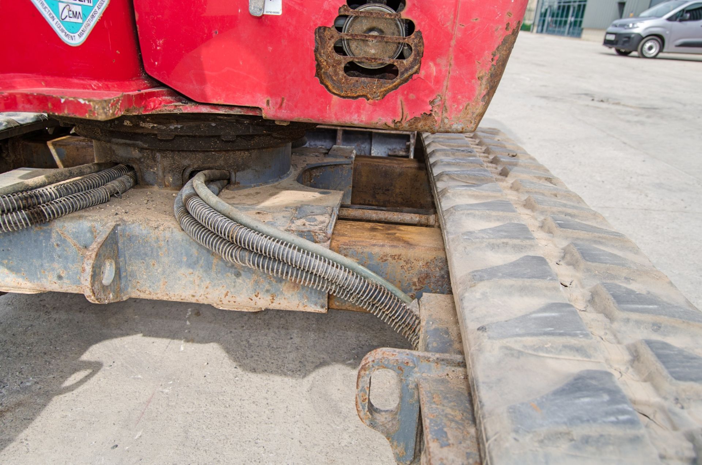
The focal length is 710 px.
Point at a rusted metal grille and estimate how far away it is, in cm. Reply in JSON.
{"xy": [359, 79], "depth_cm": 151.1}
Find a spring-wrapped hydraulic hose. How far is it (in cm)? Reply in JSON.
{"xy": [290, 259], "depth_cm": 150.2}
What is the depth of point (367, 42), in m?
1.481
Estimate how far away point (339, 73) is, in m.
1.511
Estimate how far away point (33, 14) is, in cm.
142.4
